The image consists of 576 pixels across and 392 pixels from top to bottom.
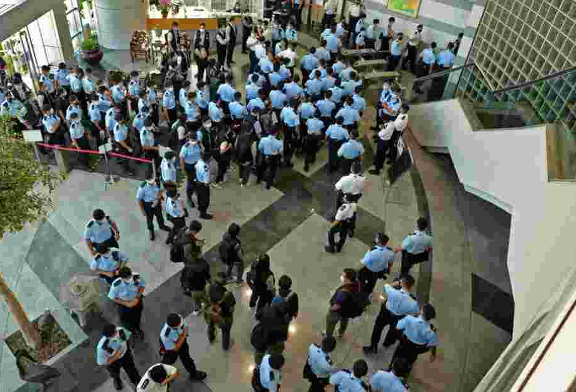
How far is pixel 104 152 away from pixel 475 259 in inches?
264

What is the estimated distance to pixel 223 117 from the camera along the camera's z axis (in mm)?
9333

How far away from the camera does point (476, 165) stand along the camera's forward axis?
8.28m

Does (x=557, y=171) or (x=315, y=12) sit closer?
(x=557, y=171)

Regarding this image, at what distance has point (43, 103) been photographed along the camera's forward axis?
922 centimetres

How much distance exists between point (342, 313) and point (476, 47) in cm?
722

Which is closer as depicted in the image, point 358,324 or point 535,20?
point 358,324

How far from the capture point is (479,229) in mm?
7882

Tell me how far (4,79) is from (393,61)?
9.92m

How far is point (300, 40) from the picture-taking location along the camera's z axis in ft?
50.1

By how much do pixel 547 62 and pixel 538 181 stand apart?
2520 mm

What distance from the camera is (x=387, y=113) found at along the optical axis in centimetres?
955

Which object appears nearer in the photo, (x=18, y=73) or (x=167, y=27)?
(x=18, y=73)

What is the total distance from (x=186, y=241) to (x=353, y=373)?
2734 millimetres

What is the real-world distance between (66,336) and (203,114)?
5266 mm

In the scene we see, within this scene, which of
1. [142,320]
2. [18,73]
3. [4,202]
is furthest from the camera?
[18,73]

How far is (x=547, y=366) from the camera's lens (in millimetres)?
1962

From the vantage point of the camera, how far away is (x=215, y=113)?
8.94 meters

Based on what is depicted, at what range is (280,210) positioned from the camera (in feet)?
27.3

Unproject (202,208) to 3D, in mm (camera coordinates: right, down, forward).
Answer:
(-1473, 213, 7828)

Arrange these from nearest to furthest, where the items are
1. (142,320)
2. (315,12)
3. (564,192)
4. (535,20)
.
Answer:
(564,192)
(142,320)
(535,20)
(315,12)

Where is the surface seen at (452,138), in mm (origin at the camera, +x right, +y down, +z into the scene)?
(3332, -1177, 9242)

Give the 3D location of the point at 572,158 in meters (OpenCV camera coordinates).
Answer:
(3.61, -0.48, 5.81)
